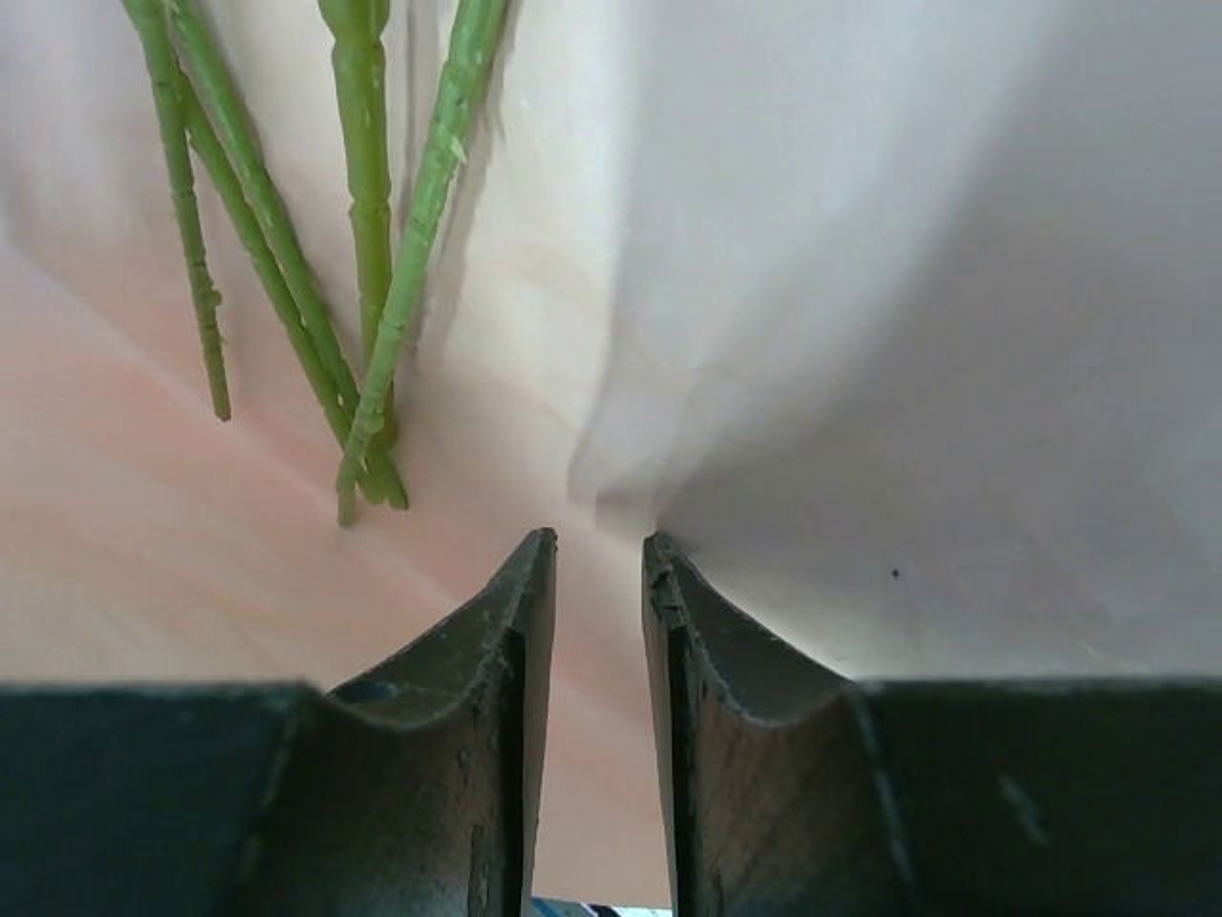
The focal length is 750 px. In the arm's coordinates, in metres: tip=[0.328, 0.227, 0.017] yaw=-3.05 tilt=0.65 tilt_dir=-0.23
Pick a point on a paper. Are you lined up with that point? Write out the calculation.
Paper: at (833, 287)
Where the gripper would land if lowered straight down: (611, 535)
Error right in the image ≈ 0.035 m
Error up in the image ≈ 0.066 m
Image right, in the arm's axes = (cos(yaw), sin(yaw)) = (cos(-3.05), sin(-3.05)) = (-0.996, -0.091)
Image up, in the arm's axes = (-sin(yaw), cos(yaw)) = (0.091, -0.996)
Move = error right · image right + error up · image up = 0.035 · (-0.996, -0.091) + 0.066 · (0.091, -0.996) = (-0.029, -0.069) m
Target = tip + move = (0.328, 0.227) + (-0.029, -0.069) = (0.299, 0.158) m
Distance to move = √((-0.029)² + (-0.069)²) = 0.075 m
Lined up (within 0.02 m)? 0.075 ≥ 0.02, so no
